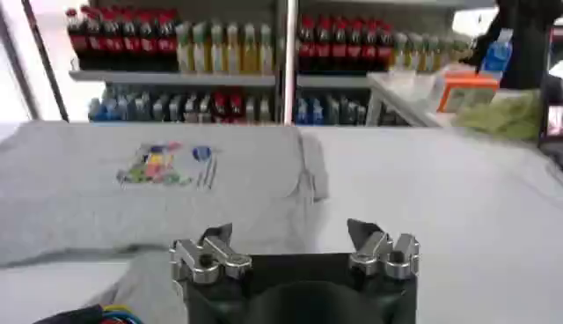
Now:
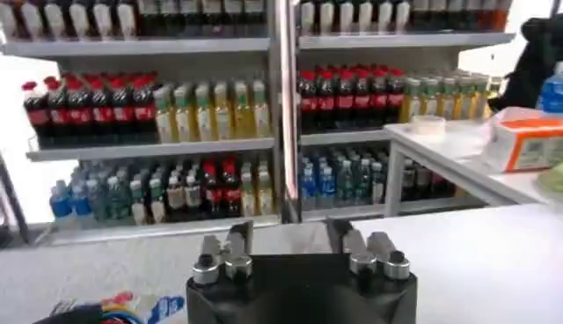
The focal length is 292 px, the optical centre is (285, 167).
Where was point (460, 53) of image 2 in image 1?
[455, 13]
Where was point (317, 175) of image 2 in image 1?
[310, 113]
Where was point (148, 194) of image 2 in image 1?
[167, 116]
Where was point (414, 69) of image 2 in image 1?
[410, 26]
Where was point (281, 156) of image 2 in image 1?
[280, 93]
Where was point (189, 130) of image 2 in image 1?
[204, 64]
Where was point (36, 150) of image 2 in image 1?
[77, 69]
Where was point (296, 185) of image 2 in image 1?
[291, 116]
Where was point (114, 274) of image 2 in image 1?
[169, 137]
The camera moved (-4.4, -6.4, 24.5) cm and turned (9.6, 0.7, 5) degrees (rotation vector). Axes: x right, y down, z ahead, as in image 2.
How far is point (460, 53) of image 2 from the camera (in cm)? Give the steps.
Same point in image 1: (455, 13)
Lens distortion: small
Without the rotation = (455, 13) rotated by (-9.6, -0.7, -5) degrees = (427, 59)
Parallax in x = 427 - 460 = -33 px
Pixels from centre = 427 - 285 = 142 px
Depth = (focal length * move right - pixels from centre * move ahead) / parallax = (292 * (-4.4) - 142 * 24.5) / (-33) = (-1284.8 - 3479) / (-33) = -4763.8 / (-33) = 144.4 cm
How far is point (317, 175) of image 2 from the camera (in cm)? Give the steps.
Same point in image 1: (310, 113)
Lens distortion: small
Without the rotation = (310, 113) rotated by (-9.6, -0.7, -5) degrees = (303, 161)
Parallax in x = 303 - 317 = -14 px
Pixels from centre = 303 - 285 = 18 px
Depth = (focal length * move right - pixels from centre * move ahead) / parallax = (292 * (-4.4) - 18 * 24.5) / (-14) = (-1284.8 - 441) / (-14) = -1725.8 / (-14) = 123.3 cm
